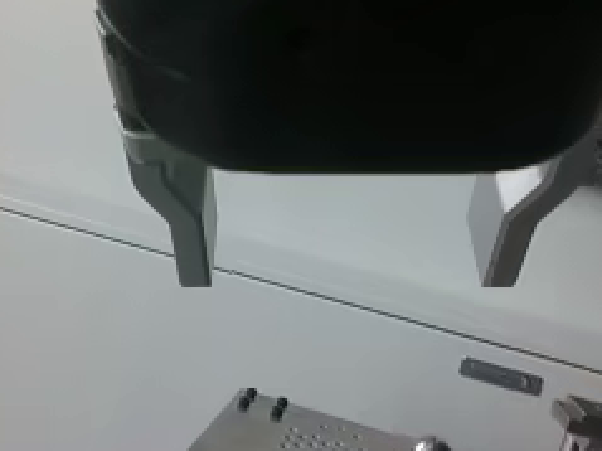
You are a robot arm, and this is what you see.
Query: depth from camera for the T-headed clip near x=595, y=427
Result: 46.6cm
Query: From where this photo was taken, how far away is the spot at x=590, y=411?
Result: 47.7cm
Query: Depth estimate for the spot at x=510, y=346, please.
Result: 111.3cm
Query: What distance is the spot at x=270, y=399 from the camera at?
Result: 69.8cm
